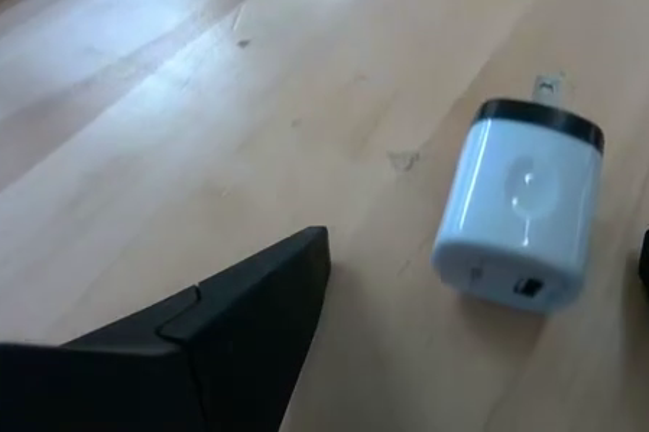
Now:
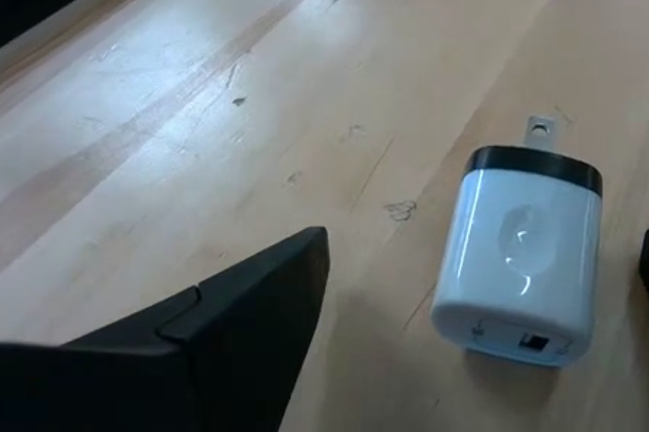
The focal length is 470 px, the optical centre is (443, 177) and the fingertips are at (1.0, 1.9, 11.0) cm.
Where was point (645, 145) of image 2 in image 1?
[642, 115]
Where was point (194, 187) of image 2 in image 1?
[196, 124]
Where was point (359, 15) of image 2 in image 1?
out of view
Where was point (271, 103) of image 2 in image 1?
[275, 48]
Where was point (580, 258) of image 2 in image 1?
[579, 207]
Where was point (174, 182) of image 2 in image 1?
[176, 118]
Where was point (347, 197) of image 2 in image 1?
[350, 144]
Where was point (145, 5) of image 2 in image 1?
out of view
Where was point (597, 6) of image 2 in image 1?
out of view
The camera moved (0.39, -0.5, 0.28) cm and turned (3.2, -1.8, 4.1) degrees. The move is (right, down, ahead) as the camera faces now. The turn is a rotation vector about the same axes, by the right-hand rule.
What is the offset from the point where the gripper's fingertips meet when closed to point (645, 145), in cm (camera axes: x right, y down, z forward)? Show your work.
In image 1: (642, 115)
Lens distortion: small
With the camera's turn undone = (642, 115) rotated by (-3.2, 1.8, -4.1) degrees = (654, 126)
Shift in y = 126 - 145 = -19 px
Pixels from centre = 126 - 177 = -51 px
Depth = (focal length * move down - pixels from centre * move ahead) / shift = (470 * (-0.5) - (-51) * 0.28) / (-19) = (-235 - (-14.28)) / (-19) = -220.72 / (-19) = 11.6 cm
Right of the camera = (x - centre x) * depth / focal length = (645 - 443) * 11.6 / 470 = 5.0 cm
Down from the camera = (y - centre y) * depth / focal length = (145 - 177) * 11.6 / 470 = -0.8 cm
Offset = (right, down, depth) - fingertips = (5.0, -0.8, 11.6) - (1.0, 1.9, 11.0) = (4.0, -2.7, 0.6) cm
Between the fingers? no
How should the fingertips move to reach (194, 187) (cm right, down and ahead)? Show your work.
In image 1: (196, 124)
Lens distortion: small
With the camera's turn undone = (196, 124) rotated by (-3.2, 1.8, -4.1) degrees = (213, 168)
Shift in x = 213 - 194 = 19 px
Pixels from centre = 213 - 443 = -230 px
Depth = (focal length * move right - pixels from centre * move ahead) / shift = (470 * 0.39 - (-230) * 0.28) / 19 = (183.3 - (-64.4)) / 19 = 247.7 / 19 = 13.0 cm
Right of the camera = (x - centre x) * depth / focal length = (194 - 443) * 13.0 / 470 = -6.9 cm
Down from the camera = (y - centre y) * depth / focal length = (187 - 177) * 13.0 / 470 = 0.3 cm
Offset = (right, down, depth) - fingertips = (-6.9, 0.3, 13.0) - (1.0, 1.9, 11.0) = (-7.9, -1.6, 2.0) cm
Between the fingers? no
